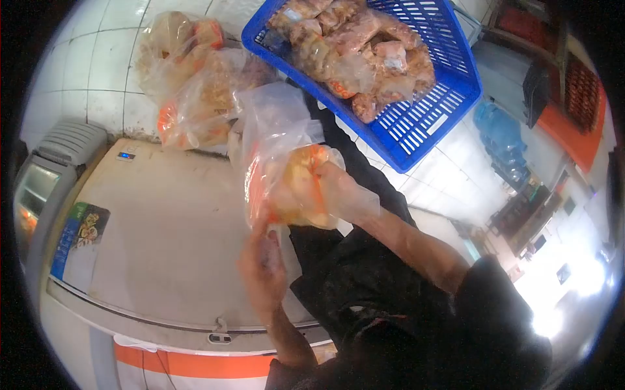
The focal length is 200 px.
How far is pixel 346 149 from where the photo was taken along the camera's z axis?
63.5 cm

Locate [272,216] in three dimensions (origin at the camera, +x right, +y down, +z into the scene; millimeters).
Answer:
(-68, 30, 292)

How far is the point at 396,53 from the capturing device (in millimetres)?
586

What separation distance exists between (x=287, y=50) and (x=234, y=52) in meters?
0.185

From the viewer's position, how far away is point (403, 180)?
1.524 metres

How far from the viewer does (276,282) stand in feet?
0.865

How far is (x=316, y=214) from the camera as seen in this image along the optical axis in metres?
0.320

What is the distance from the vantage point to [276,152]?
1.089 feet

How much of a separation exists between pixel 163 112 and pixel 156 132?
268 millimetres

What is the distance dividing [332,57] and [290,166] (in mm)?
495

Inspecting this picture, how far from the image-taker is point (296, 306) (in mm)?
535

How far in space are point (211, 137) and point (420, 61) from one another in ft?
3.110

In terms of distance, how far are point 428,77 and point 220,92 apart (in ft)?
2.620

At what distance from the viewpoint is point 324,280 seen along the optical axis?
0.461 meters

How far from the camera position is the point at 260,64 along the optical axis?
0.532 m

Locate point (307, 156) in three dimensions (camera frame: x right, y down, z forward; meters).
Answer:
(-0.021, -0.072, 0.353)

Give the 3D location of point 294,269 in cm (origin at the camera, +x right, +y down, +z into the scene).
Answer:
(-7.2, 22.2, 57.7)
